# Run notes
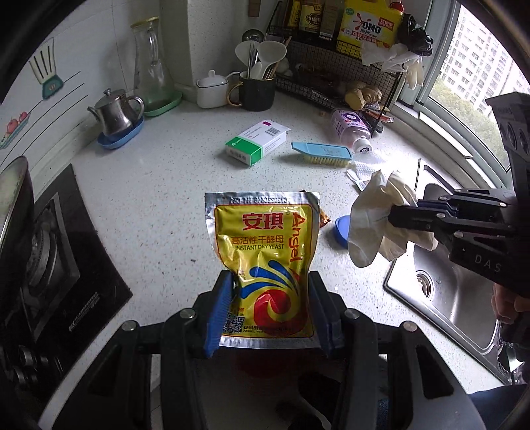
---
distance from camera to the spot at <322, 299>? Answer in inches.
3 inches

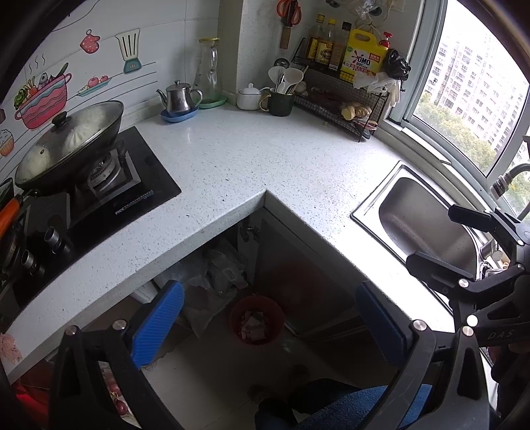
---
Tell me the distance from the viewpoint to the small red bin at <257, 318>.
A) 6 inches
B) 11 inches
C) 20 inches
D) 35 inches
D) 35 inches

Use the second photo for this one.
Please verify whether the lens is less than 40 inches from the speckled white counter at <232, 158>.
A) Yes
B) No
A) Yes

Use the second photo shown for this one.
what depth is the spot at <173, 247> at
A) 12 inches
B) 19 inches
A) 12 inches

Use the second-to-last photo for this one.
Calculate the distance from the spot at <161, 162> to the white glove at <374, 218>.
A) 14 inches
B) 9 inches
A) 14 inches

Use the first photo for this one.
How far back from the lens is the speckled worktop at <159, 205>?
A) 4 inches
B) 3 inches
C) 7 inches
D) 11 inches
D) 11 inches

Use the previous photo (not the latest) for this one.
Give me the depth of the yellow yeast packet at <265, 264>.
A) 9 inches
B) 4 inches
B) 4 inches

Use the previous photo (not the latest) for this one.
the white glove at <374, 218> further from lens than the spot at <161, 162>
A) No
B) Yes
A) No

